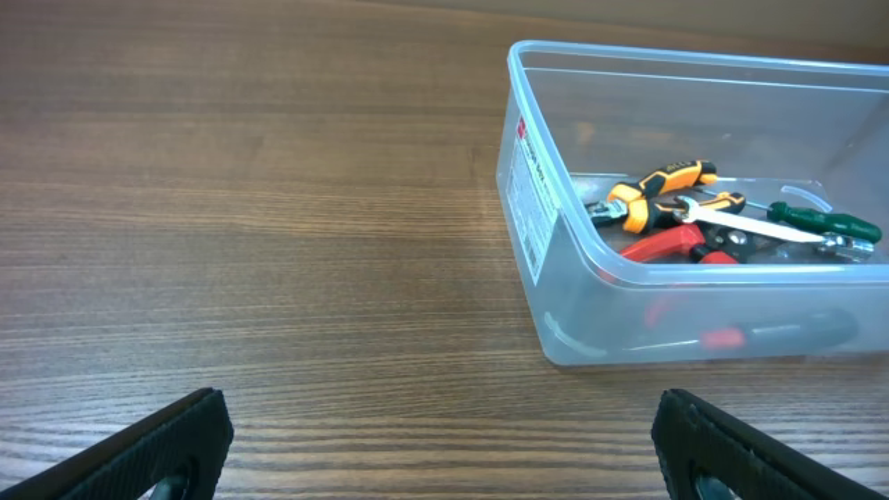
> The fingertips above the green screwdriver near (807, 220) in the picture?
no
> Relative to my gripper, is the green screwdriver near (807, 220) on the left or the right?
right
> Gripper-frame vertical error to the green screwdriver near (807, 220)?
down 5.2 centimeters
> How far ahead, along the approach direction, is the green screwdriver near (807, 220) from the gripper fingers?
23.6 centimeters
